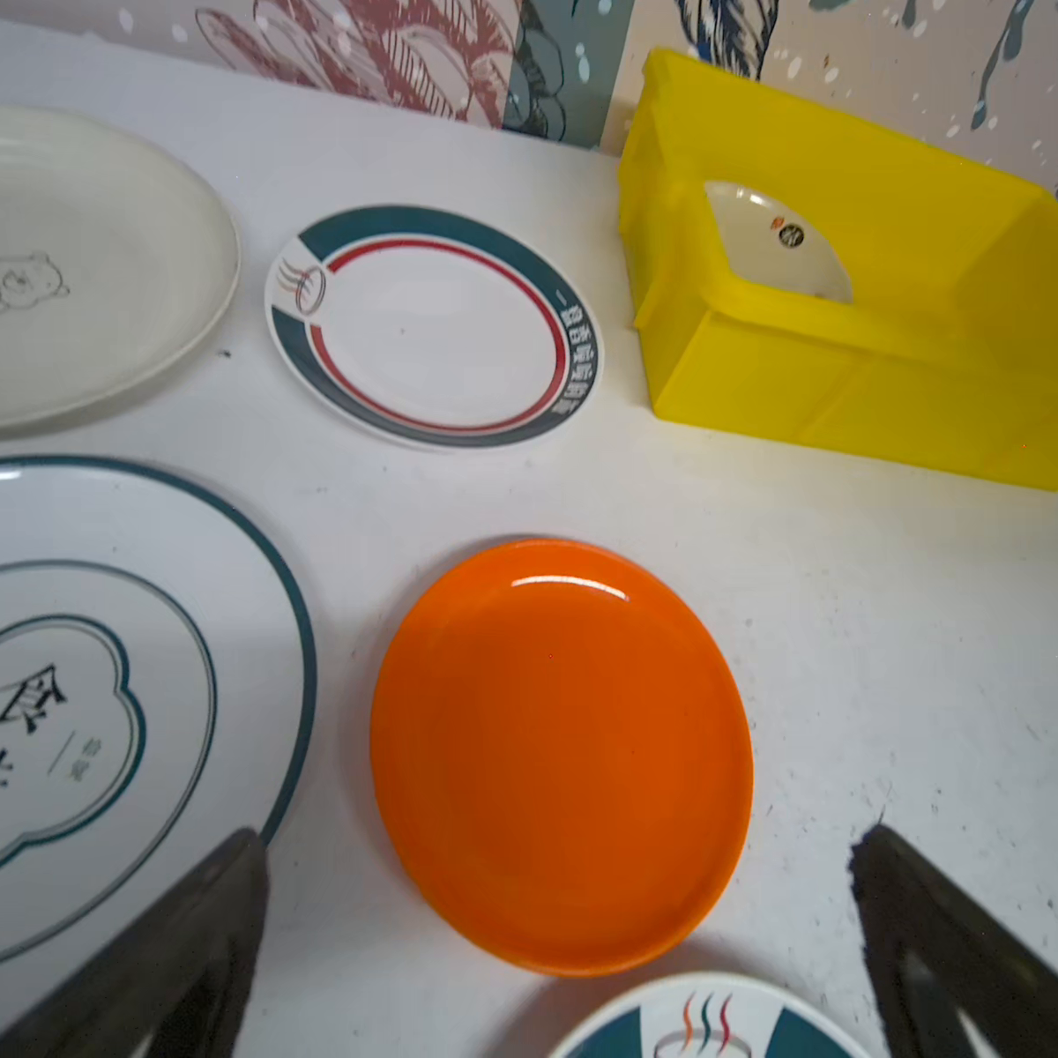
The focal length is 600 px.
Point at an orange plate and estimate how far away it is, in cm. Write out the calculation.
Location: (563, 762)
Edges: (372, 758), (751, 758)
Apparent size = 751 - 372 = 379 px
Real size: about 15.0 cm
Distance = focal length * real size / apparent size = 600 * 15.0 / 379 = 23.7 cm
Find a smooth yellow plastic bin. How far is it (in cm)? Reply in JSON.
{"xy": [987, 365], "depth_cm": 32.1}
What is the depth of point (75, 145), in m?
0.31
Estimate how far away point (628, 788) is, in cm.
23.9
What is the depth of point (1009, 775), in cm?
29.8
